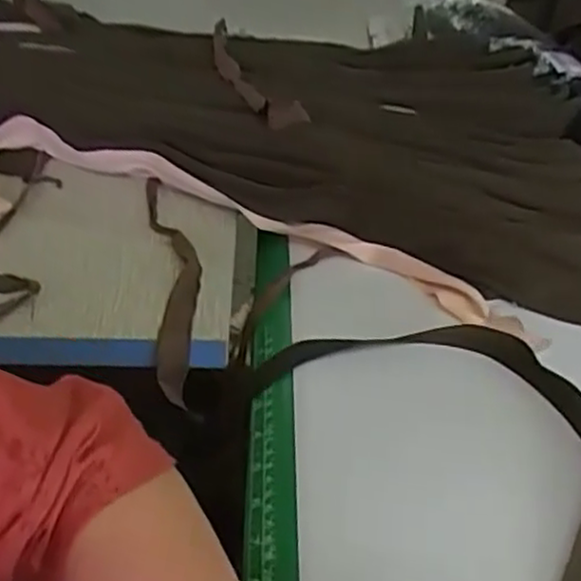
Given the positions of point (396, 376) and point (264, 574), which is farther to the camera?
point (396, 376)

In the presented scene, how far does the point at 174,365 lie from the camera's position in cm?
50.3

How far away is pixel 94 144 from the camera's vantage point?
653 millimetres

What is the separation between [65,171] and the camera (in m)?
0.698

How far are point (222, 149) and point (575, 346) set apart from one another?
0.313 metres

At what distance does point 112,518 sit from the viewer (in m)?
0.311

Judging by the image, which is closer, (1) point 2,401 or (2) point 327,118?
(1) point 2,401

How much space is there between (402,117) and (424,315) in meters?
0.219

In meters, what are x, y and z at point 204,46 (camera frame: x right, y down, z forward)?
(-0.095, -0.268, 0.833)

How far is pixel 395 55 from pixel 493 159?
9.05 inches

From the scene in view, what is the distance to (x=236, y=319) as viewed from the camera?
584 mm

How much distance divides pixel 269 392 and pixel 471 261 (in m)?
0.178

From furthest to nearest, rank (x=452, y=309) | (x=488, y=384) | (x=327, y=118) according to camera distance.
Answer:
1. (x=327, y=118)
2. (x=452, y=309)
3. (x=488, y=384)

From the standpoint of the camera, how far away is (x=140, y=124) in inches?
26.22

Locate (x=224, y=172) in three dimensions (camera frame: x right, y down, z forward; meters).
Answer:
(-0.054, -0.096, 0.612)

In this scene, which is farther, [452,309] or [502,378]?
[452,309]

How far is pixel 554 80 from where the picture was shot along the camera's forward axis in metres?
0.748

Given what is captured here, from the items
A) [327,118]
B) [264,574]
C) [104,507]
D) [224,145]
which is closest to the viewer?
[104,507]

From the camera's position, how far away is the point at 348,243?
58.4 centimetres

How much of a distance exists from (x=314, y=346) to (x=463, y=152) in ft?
0.744

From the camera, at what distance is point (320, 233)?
1.944ft

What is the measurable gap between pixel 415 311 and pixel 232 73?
337mm

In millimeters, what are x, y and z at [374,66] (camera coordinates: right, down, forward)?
(84, -224, 766)
